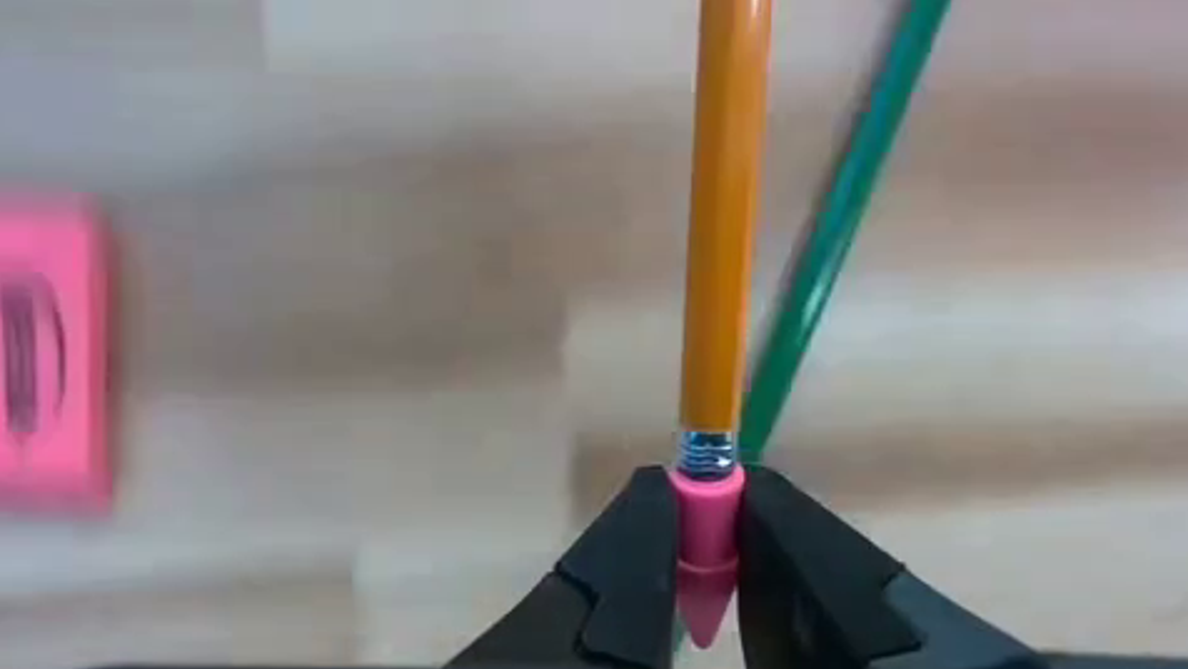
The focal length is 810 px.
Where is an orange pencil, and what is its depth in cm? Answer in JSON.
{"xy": [712, 295], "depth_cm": 9.2}
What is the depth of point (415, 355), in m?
0.146
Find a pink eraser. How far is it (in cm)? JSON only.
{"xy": [23, 308], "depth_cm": 13.0}
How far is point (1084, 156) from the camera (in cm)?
16.4
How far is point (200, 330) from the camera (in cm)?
13.8
